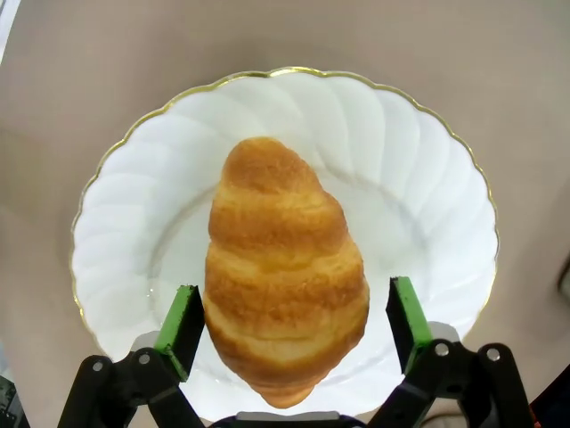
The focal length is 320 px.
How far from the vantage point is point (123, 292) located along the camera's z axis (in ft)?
0.468

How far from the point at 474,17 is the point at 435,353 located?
0.461ft

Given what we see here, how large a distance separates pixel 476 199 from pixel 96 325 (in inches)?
7.92

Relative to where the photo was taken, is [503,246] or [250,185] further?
[503,246]

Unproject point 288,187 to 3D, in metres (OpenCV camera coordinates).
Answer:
(0.001, -0.010, 0.101)

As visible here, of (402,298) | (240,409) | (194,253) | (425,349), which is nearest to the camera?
(425,349)

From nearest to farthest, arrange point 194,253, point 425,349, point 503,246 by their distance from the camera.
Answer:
point 425,349 < point 194,253 < point 503,246

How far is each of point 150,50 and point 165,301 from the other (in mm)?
116

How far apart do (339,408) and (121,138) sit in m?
0.209

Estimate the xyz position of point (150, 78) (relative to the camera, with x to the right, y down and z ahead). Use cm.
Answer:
(-5.4, -5.7, 11.2)

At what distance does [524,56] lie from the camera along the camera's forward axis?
0.373 ft

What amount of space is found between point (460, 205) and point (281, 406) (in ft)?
0.445

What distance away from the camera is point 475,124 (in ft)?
0.422

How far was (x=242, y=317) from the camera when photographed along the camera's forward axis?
0.348ft

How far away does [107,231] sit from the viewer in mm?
126

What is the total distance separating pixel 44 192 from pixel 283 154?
122 mm

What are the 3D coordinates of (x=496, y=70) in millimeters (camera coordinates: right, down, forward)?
(100, -71, 118)

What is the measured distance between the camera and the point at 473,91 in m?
0.122

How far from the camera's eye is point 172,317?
0.385 feet

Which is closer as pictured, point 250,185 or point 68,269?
point 250,185

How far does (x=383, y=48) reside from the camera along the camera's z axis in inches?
4.47

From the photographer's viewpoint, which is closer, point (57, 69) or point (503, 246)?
point (57, 69)

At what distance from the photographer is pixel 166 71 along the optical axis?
0.112 m
